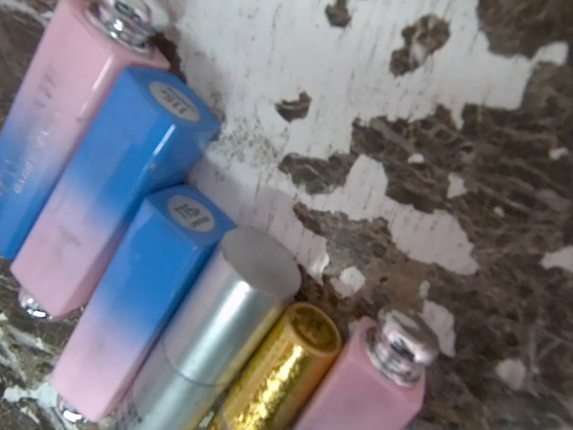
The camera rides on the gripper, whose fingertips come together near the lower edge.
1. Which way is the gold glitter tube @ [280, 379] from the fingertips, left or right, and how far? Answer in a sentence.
My estimate is 0.014 m to the left.
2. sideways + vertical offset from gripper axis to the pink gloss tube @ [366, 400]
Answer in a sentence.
Shift it 0.008 m to the right and 0.011 m up.
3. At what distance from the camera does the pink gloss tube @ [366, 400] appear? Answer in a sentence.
I'd estimate 0.089 m.
